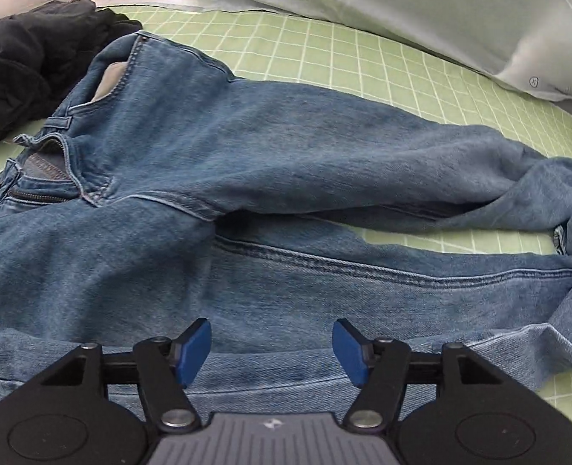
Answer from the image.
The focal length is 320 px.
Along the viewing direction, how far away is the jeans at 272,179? From the viewpoint of this photo, the jeans at 272,179 is 0.188 meters away.
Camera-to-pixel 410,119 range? Seen from the camera, pixel 410,119 lies at a depth of 0.285 meters.
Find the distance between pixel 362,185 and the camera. Relative to the camera, pixel 362,185 sits at a depth of 0.198 meters.
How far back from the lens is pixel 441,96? Pixel 441,96 is at a depth of 0.381 meters.
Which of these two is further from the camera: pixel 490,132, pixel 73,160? Checking pixel 490,132 against pixel 73,160, the farther from the camera turns out to be pixel 490,132.
